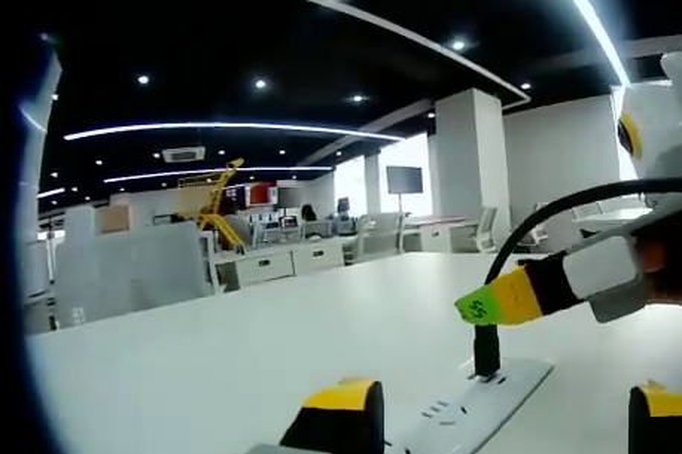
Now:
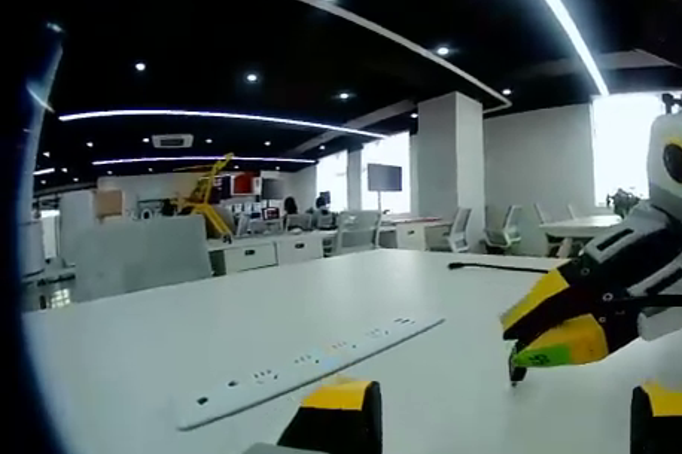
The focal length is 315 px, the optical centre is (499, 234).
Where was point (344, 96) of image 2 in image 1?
[358, 98]
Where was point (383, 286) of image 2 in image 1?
[426, 306]
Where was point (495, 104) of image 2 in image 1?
[514, 100]
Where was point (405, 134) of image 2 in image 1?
[423, 135]
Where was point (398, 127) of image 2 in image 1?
[415, 128]
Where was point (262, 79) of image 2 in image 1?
[271, 85]
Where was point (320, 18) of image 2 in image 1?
[327, 17]
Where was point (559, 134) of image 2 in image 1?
[581, 127]
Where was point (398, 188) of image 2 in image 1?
[419, 189]
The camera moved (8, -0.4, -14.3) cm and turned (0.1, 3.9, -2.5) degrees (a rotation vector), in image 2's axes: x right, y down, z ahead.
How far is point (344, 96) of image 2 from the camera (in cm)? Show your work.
Same point in image 1: (358, 98)
Lens distortion: too large to triangulate
Estimated depth ≈ 412.7 cm
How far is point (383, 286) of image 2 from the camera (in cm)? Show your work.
Same point in image 1: (426, 306)
Lens distortion: too large to triangulate
Estimated depth ≈ 50.8 cm
